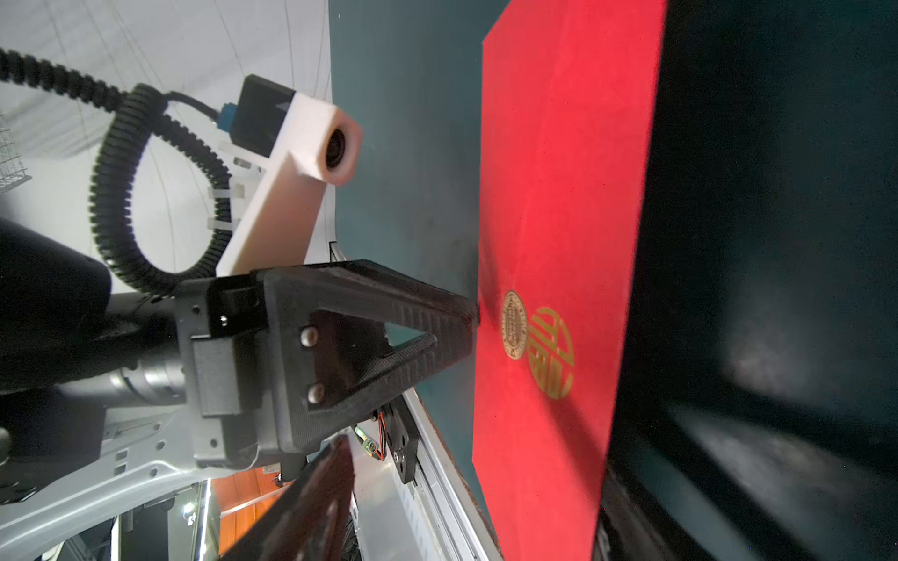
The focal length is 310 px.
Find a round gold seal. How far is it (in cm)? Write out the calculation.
Location: (512, 308)
Edges: (514, 291), (514, 359)
Span in pixels = 359 − 291 = 68 px
Real span ≈ 2.5 cm
Distance from the camera = focal length × real span / span in pixels = 310 × 2.5 / 68 = 11.4 cm
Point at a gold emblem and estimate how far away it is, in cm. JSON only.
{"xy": [550, 347], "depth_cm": 9.9}
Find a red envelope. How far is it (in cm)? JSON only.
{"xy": [572, 55], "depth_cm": 8.2}
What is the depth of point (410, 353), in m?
0.13
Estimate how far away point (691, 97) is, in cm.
8.1
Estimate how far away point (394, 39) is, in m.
0.23
